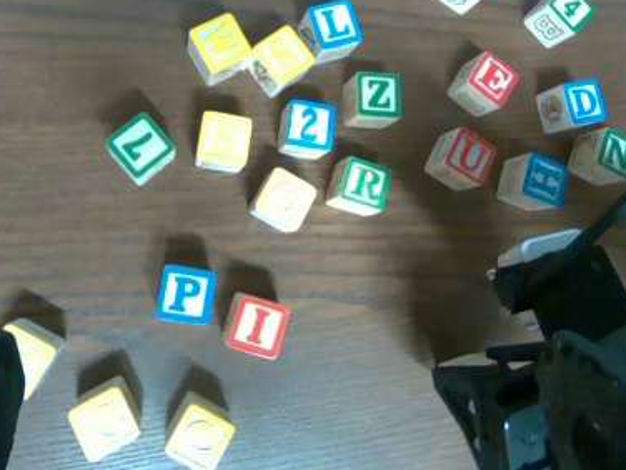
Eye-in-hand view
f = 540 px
Q: From the camera's view, which side of the cube seen at 373,87 should you push, right or left, to slide it away from the yellow block seen at 102,419?
A: left
Q: Which half of the photo should I crop off to remove the blue block seen at 188,282, right or left?
A: left
Q: With the photo rotated by two full turns, is the yellow block seen at 102,419 to the left or right of the cube seen at 373,87?
A: left
Q: Would pulling the blue block seen at 188,282 to the left bring it closer to the centre of the photo?
A: no
Q: Scanning this photo from top to bottom, which of the blue block seen at 188,282 or the yellow block seen at 102,419 do you reach last?
A: the yellow block
